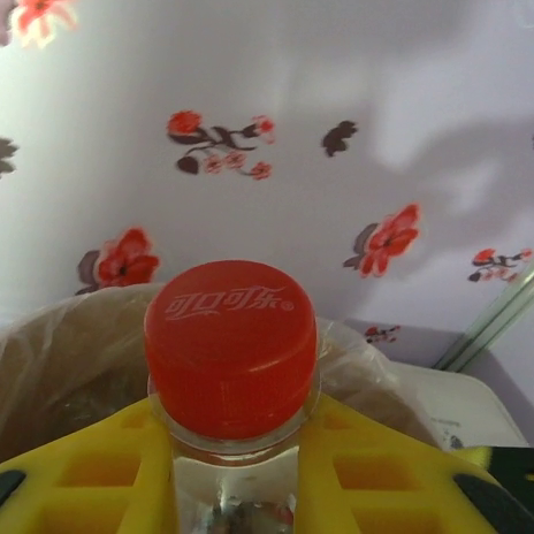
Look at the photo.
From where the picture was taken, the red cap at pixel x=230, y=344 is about 0.07 meters away.
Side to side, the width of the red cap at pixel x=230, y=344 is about 0.03 meters.
